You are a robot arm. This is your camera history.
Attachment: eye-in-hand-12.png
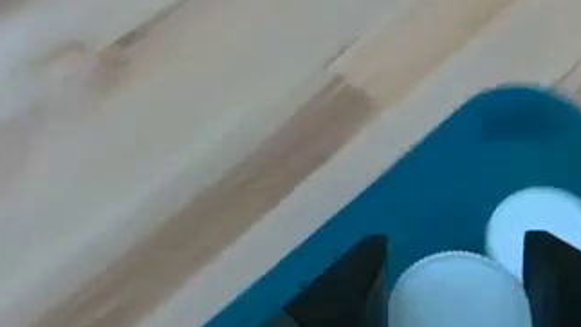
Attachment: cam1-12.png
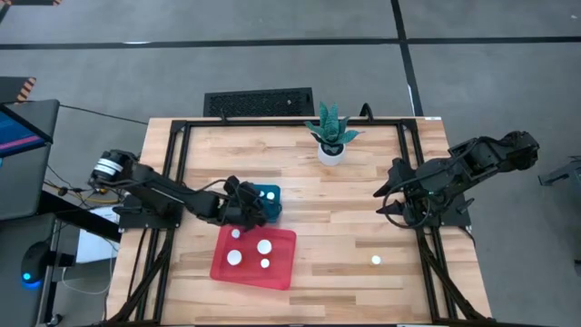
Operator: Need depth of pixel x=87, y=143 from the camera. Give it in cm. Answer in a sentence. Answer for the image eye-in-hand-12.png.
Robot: The camera sees pixel x=87, y=143 at a depth of 27.0 cm.
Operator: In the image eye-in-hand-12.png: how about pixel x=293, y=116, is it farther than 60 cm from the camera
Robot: no
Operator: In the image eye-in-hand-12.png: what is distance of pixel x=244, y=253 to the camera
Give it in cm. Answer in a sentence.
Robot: Pixel x=244, y=253 has a depth from the camera of 22.1 cm.
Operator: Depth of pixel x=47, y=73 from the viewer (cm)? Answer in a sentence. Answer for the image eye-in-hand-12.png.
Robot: The estimated depth of pixel x=47, y=73 from the camera is 30.1 cm.
